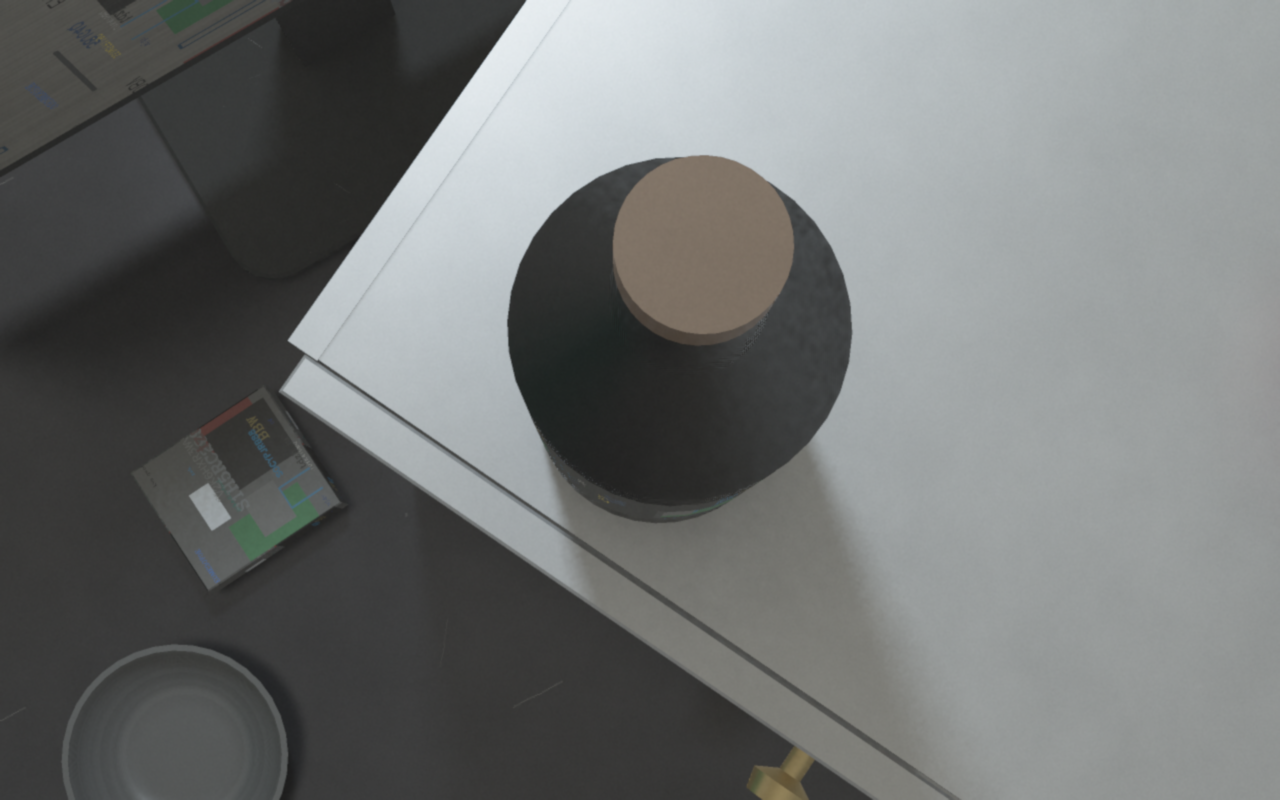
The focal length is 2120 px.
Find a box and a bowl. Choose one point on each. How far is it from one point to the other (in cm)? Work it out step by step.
Box: at (239, 488), depth ≈ 106.7 cm
Bowl: at (175, 731), depth ≈ 107.9 cm
Offset in the image plane ≈ 12.9 cm
Depth offset = 107.9 - 106.7 = 1.2 cm
Total distance = sqrt(offset in the image plane^2 + depth offset^2) = sqrt(12.9^2 + 1.2^2) = 13.0 cm
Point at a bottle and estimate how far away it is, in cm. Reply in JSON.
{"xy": [677, 335], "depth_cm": 35.7}
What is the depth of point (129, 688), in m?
1.071
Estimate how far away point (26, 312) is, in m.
1.101
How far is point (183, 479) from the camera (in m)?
1.067
